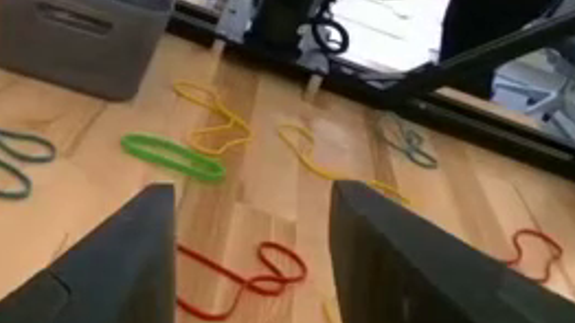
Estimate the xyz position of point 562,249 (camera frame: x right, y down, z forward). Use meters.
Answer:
(0.224, 0.070, 0.630)

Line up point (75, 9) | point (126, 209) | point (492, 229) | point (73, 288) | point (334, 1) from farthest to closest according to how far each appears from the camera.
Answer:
point (334, 1)
point (492, 229)
point (75, 9)
point (126, 209)
point (73, 288)

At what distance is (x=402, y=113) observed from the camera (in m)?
0.78

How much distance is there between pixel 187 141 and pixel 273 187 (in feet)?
0.24

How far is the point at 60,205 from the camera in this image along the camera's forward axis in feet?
1.33

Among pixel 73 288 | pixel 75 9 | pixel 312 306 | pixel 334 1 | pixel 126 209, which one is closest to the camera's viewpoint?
pixel 73 288

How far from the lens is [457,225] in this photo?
1.949 ft

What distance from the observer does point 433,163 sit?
69.3cm

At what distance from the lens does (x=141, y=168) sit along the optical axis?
1.571 feet

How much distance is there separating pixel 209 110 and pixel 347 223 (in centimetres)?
51.2

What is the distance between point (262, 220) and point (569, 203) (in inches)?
15.40

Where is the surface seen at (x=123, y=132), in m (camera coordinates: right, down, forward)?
(-0.120, -0.021, 0.511)

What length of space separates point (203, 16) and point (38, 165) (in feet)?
1.33

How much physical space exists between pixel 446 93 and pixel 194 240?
495mm

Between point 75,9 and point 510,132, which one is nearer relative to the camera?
point 75,9

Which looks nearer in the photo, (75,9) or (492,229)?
(75,9)

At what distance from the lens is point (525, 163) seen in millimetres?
795

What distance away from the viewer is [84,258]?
0.254 feet

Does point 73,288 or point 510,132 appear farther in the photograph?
point 510,132

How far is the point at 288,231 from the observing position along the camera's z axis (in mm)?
483

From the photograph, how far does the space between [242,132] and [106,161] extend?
5.87 inches

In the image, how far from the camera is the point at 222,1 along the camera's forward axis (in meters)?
0.88

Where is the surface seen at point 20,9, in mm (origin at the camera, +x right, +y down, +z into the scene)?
(-205, -116, 517)
